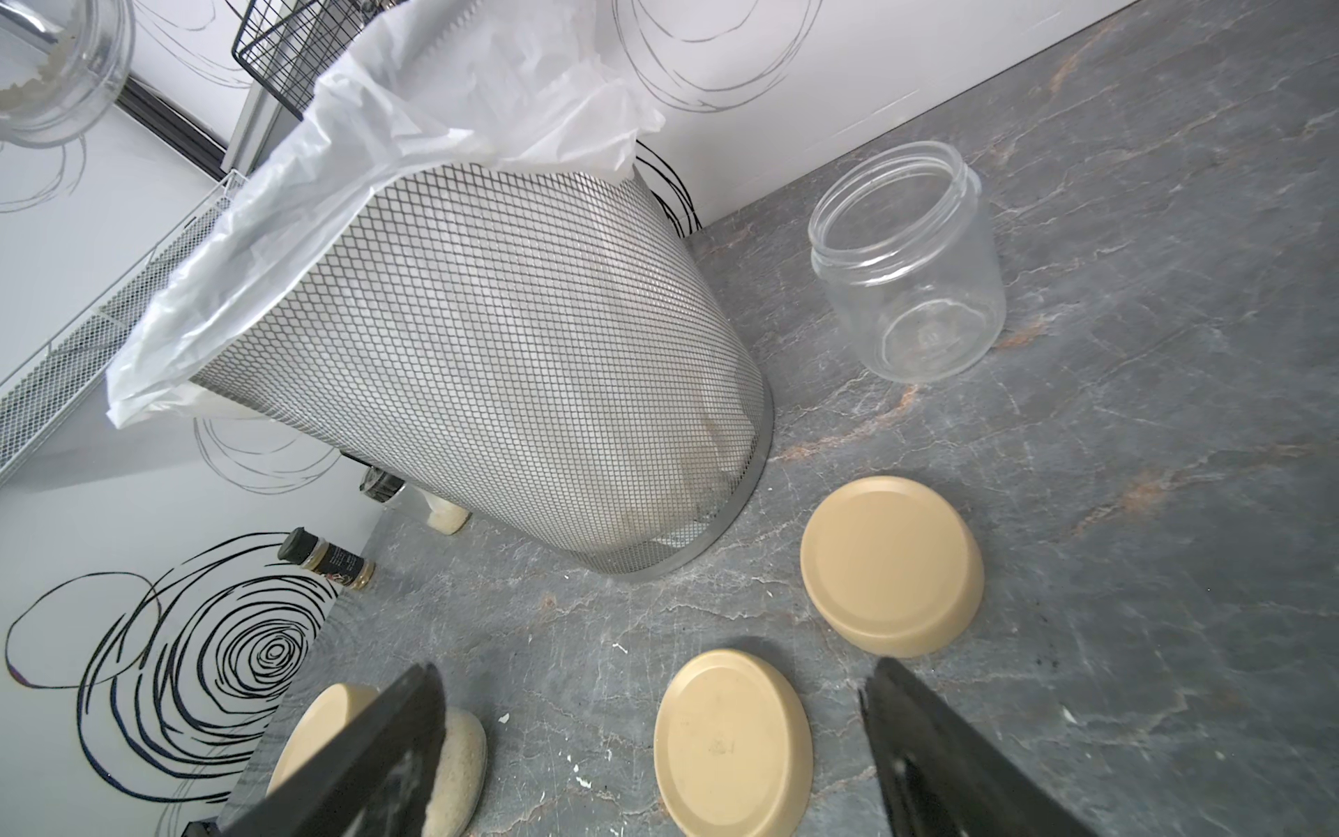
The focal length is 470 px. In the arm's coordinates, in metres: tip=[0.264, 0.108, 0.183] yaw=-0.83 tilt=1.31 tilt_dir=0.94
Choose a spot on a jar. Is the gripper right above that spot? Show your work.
Jar: pixel (886, 196)
Going straight down, the gripper lands at: (909, 802)
Offset right in the image ~ 0.101 m, ignoring height (the point only appears left of the landing spot because of the viewpoint)
Offset up in the image ~ 0.242 m
Image right, in the arm's axes = (cos(yaw), sin(yaw)) = (cos(-0.83), sin(-0.83)) = (0.675, -0.738)
Image up, in the arm's axes = (-sin(yaw), cos(yaw)) = (0.738, 0.675)
Move = offset right * image right + offset up * image up = 0.101 * (0.675, -0.738) + 0.242 * (0.738, 0.675) = (0.247, 0.089) m
Goal = tip + move = (0.264, 0.108) + (0.247, 0.089) = (0.511, 0.197) m
Distance to move = sqrt(0.247**2 + 0.089**2) = 0.263 m
Lined up (within 0.02 m)? 0.263 >= 0.02, so no
